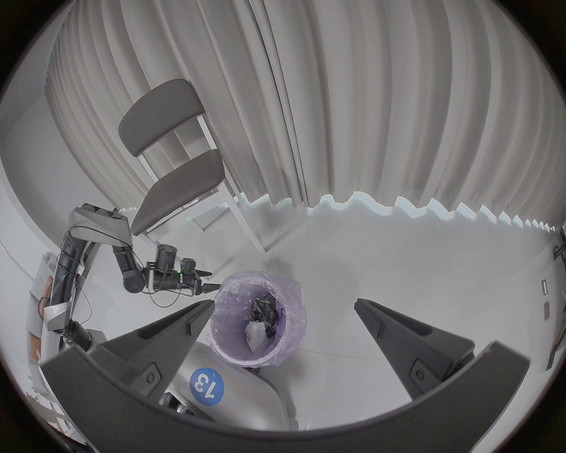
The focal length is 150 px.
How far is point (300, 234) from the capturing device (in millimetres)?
754

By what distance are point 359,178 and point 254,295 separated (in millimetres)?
716

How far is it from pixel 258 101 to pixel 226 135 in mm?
231

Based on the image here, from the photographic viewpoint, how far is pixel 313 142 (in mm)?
563

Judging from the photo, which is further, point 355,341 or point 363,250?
point 363,250

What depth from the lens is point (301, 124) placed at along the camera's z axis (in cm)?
49.6

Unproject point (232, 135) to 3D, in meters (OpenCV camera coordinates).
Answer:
(-0.248, -0.448, 0.661)

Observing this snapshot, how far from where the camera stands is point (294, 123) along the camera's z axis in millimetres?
497

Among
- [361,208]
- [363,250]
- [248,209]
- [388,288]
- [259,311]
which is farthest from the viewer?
[248,209]

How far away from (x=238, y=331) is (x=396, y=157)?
0.84 m

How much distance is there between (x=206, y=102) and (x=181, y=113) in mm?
119

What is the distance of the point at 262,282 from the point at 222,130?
2.261ft

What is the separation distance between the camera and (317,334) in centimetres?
46.2

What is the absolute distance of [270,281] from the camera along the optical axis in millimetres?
388

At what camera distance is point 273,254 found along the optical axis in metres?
0.72

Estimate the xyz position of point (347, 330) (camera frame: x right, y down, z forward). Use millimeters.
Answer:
(227, 359, 444)

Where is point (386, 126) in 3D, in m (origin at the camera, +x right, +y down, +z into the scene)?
(0.397, -0.383, 0.445)

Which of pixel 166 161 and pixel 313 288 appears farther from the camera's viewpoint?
pixel 166 161

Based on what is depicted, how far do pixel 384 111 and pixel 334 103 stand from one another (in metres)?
0.20

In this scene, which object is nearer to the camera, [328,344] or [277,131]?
[328,344]

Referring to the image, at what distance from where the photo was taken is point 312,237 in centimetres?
72.6

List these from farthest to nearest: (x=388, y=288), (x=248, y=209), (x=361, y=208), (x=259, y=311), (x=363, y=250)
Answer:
(x=248, y=209) → (x=361, y=208) → (x=363, y=250) → (x=388, y=288) → (x=259, y=311)

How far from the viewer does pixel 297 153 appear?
59.5cm
